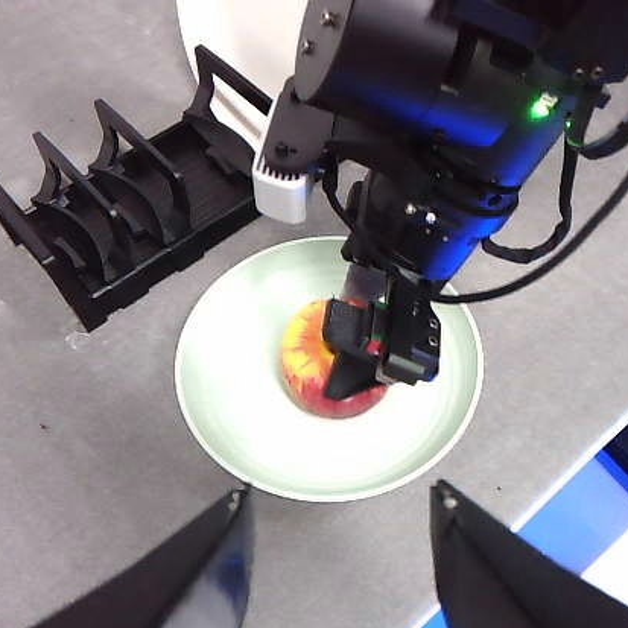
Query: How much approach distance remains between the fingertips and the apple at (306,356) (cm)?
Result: Close to 29.8 centimeters.
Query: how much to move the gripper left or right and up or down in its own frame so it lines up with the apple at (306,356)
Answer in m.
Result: Move 0.024 meters to the left and 0.073 meters down.
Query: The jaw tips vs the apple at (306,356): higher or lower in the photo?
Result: In the photo, the jaw tips appear lower than the apple at (306,356).
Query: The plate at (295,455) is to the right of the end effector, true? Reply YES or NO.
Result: NO.
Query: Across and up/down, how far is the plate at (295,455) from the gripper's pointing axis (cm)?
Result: The sideways and vertical offset from the gripper's axis to the plate at (295,455) is 3.1 centimeters to the left and 13.7 centimeters down.
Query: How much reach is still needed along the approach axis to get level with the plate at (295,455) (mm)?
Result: 287 millimeters forward.
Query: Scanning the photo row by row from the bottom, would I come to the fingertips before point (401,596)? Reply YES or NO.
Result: NO.
